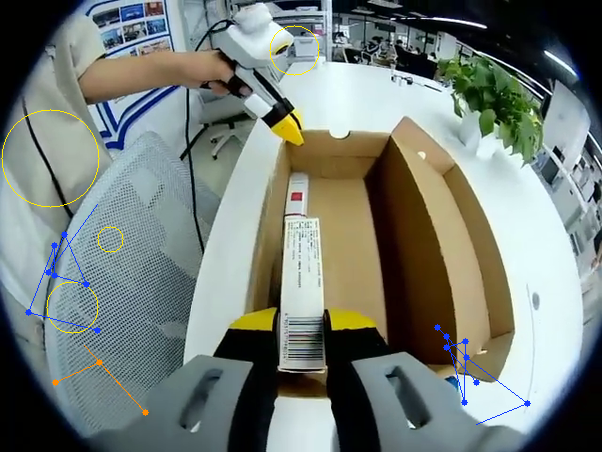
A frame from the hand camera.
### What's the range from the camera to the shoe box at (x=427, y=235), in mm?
Around 162mm.

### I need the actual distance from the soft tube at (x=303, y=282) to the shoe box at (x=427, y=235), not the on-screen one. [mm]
Just about 128mm.

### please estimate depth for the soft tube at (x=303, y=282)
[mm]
Estimated at 123mm.

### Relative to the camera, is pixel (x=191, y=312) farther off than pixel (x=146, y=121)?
nope

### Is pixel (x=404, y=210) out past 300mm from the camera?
nope

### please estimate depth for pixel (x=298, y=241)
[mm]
Close to 140mm.

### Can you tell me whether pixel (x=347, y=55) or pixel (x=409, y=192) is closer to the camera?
It's pixel (x=409, y=192).

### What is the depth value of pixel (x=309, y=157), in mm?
Pixel (x=309, y=157) sits about 282mm away.

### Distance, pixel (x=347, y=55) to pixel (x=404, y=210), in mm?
roughly 5445mm

